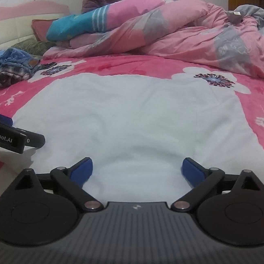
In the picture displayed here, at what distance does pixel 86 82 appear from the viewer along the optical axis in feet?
0.960

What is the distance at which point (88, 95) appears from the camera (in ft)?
0.843

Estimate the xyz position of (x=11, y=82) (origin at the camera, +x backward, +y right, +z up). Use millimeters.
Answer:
(-452, -494, 193)

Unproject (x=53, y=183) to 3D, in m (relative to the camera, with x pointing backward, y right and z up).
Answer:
(-0.079, -0.047, -0.031)

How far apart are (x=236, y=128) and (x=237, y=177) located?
0.425 feet

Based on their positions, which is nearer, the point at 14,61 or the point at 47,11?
the point at 14,61

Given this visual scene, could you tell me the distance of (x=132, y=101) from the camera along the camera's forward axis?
0.233 meters

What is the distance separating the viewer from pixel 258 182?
0.061 metres

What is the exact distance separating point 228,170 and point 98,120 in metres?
0.168

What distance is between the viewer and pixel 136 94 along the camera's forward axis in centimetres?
25.1

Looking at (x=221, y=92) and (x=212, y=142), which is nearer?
(x=212, y=142)

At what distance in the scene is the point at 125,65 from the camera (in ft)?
1.646

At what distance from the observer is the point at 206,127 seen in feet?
0.581

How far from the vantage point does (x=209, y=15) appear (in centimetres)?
55.7

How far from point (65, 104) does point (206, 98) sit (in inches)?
9.42

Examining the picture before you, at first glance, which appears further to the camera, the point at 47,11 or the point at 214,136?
the point at 47,11

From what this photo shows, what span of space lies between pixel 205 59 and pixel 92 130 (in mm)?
529

